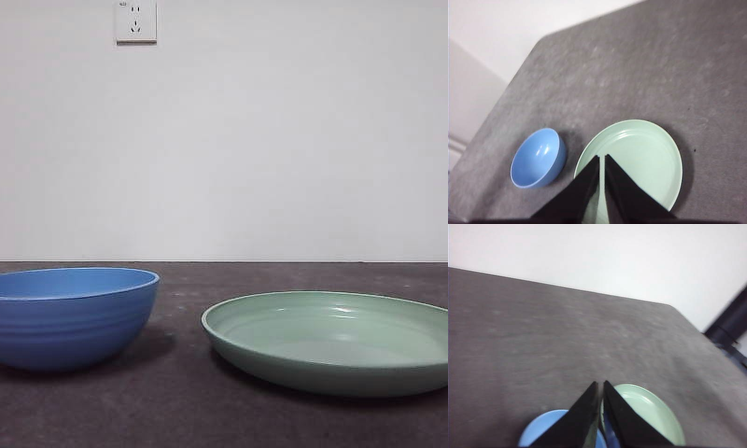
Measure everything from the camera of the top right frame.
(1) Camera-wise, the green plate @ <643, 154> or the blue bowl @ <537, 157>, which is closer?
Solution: the green plate
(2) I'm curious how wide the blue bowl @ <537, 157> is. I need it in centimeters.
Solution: 13.0cm
